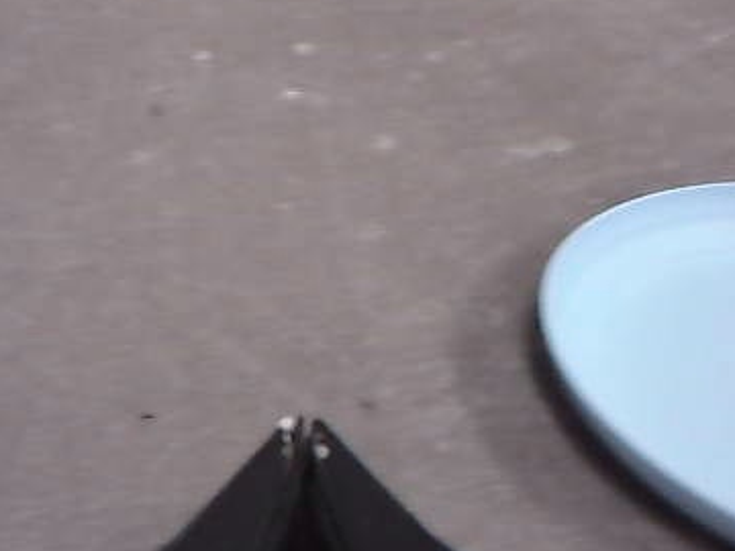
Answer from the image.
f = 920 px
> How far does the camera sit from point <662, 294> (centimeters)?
Approximately 35.9 cm.
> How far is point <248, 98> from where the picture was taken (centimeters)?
Approximately 52.0 cm.
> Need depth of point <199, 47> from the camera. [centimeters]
Approximately 58.6 cm.
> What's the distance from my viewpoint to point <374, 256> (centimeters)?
Approximately 38.9 cm.
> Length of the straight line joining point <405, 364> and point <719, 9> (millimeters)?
Approximately 449 mm.
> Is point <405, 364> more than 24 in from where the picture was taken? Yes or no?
No.
